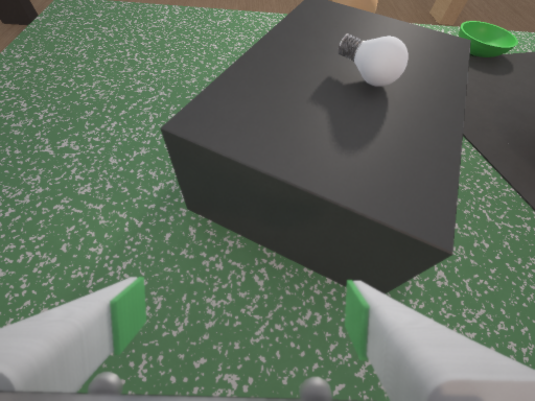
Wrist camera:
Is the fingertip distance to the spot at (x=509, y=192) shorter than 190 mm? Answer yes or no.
No

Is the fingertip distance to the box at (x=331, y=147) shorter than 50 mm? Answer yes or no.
No

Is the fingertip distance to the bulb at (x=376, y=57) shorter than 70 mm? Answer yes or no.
No

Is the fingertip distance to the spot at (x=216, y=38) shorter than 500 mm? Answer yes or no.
Yes

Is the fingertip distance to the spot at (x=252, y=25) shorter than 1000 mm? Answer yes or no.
Yes

